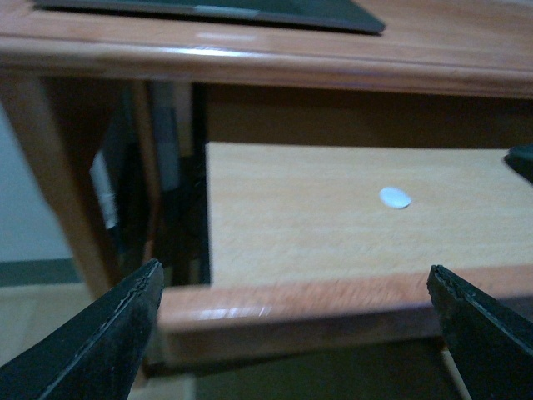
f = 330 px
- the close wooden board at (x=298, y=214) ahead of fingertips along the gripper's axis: 11.8 cm.
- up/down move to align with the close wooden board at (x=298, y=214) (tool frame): Down: 5.1 cm.
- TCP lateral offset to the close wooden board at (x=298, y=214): Right: 1.4 cm.
